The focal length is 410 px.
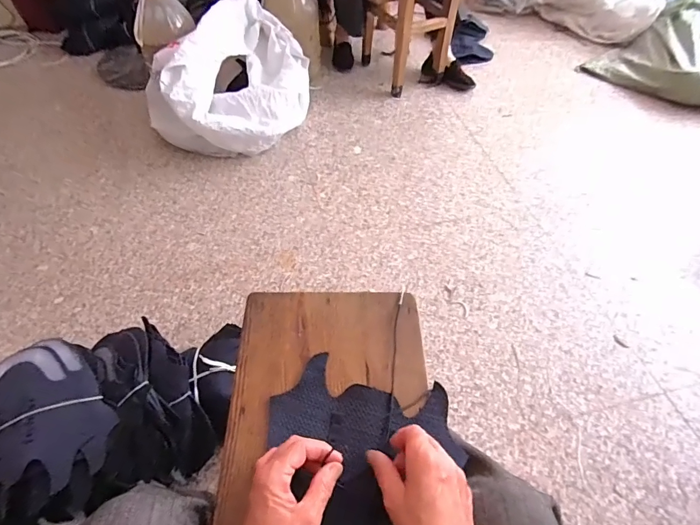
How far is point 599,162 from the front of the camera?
4.566 ft

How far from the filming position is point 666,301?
3.450ft

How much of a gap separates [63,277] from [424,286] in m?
0.934

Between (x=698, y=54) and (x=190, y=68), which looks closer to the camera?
(x=190, y=68)

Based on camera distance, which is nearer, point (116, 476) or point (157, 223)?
point (116, 476)

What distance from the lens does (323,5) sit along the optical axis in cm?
167.2

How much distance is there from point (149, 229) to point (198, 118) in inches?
13.68

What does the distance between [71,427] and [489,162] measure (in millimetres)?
1306

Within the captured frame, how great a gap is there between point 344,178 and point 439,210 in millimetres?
318

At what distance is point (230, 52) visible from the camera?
134.7 cm

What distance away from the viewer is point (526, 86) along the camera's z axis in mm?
1686

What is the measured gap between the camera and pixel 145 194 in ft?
3.986

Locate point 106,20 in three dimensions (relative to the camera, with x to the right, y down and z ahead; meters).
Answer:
(-0.957, -0.941, 1.612)

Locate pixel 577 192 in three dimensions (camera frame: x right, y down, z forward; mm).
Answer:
(693, -208, 1303)

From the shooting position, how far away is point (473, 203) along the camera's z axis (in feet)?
4.122

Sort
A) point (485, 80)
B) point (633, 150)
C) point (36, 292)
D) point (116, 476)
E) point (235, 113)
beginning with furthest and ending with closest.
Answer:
point (485, 80)
point (633, 150)
point (235, 113)
point (36, 292)
point (116, 476)

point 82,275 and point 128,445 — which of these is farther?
point 82,275

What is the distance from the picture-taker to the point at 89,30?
5.322 ft

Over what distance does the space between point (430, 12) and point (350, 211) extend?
90.7 cm

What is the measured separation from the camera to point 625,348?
96.5cm

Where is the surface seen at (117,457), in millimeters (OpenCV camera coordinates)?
(-340, 284, 563)

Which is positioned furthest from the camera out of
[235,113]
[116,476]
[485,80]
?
[485,80]

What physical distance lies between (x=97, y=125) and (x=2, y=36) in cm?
76.8
